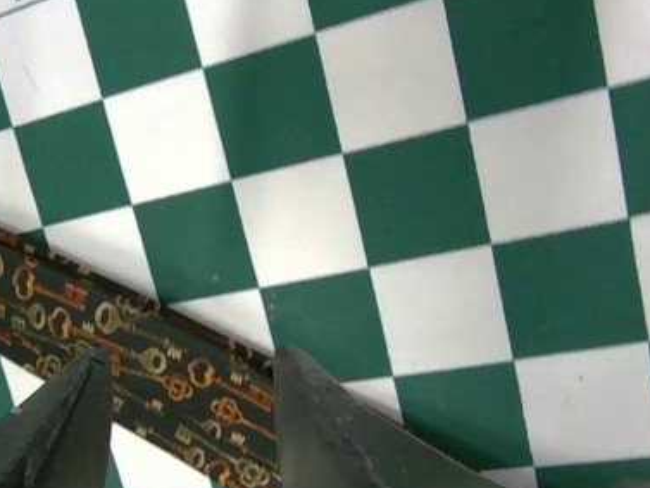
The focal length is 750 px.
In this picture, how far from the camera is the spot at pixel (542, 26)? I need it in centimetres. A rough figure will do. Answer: 22 centimetres
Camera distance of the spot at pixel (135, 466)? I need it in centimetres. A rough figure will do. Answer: 27 centimetres
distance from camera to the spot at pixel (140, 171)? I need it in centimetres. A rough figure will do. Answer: 25 centimetres
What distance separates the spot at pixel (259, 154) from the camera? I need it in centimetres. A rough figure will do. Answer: 24 centimetres
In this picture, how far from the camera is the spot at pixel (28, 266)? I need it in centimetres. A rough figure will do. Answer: 25 centimetres
